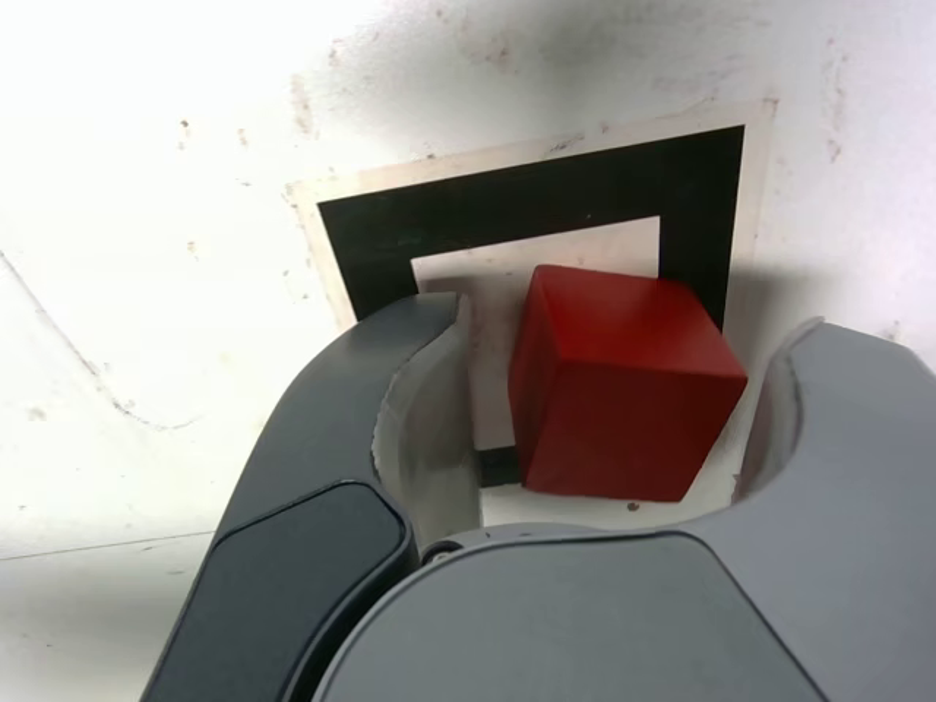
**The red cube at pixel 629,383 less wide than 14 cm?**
Yes

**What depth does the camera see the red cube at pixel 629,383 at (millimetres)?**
116 mm

